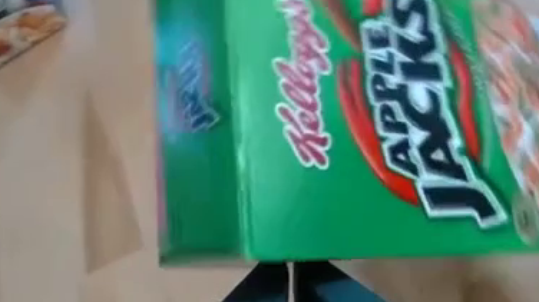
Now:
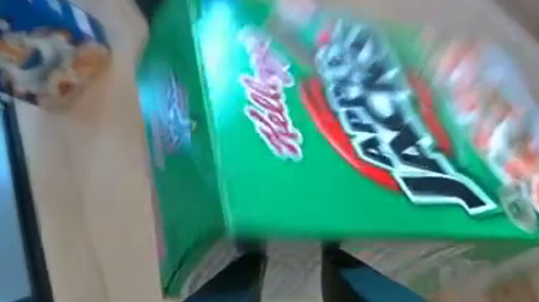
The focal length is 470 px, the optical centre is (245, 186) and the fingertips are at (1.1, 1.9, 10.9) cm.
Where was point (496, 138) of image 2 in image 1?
[523, 135]
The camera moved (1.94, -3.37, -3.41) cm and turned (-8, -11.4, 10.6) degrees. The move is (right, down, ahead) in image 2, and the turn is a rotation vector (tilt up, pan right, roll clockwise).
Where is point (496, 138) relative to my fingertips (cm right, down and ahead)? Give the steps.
In image 1: (523, 135)
Lens distortion: small
Without the rotation = (523, 135) rotated by (8, 11.4, -10.6) degrees = (657, -17)
Parallax in x = 657 - 496 = 161 px
Pixels from centre = 657 - 245 = 412 px
Depth = (focal length * move right - pixels from centre * move ahead) / parallax = (470 * 1.94 - 412 * (-3.41)) / 161 = (911.8 - (-1404.92)) / 161 = 2316.72 / 161 = 14.4 cm
Right of the camera = (x - centre x) * depth / focal length = (496 - 245) * 14.4 / 470 = 7.7 cm
Down from the camera = (y - centre y) * depth / focal length = (138 - 186) * 14.4 / 470 = -1.5 cm
From the fingertips = (right, down, depth) - fingertips = (7.7, -1.5, 14.4) - (1.1, 1.9, 10.9) = (6.6, -3.4, 3.5) cm
Would closing now pinch that exact spot? no
